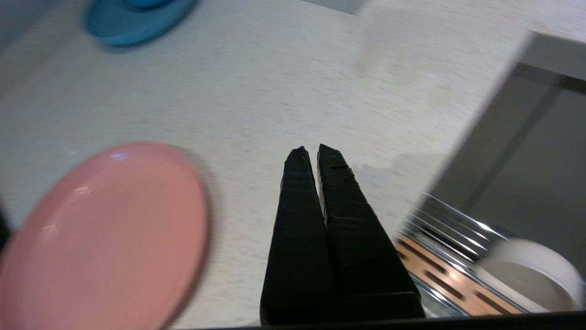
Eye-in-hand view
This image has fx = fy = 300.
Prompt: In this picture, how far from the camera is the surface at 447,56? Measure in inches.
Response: 11.0 inches

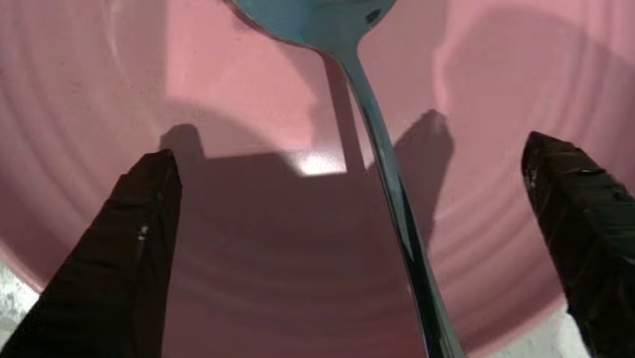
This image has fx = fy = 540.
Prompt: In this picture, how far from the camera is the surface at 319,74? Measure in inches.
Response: 6.5 inches

